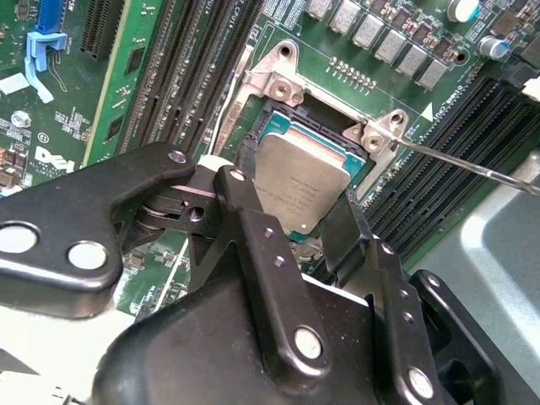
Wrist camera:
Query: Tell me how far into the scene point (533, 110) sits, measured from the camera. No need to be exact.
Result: approximately 14 centimeters
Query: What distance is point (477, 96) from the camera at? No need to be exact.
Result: approximately 14 centimeters
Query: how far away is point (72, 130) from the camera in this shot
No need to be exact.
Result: approximately 15 centimeters
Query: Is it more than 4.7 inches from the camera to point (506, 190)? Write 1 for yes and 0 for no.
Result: 1
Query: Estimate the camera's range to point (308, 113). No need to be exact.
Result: approximately 14 centimeters
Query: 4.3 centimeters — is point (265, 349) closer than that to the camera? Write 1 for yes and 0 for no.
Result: 0
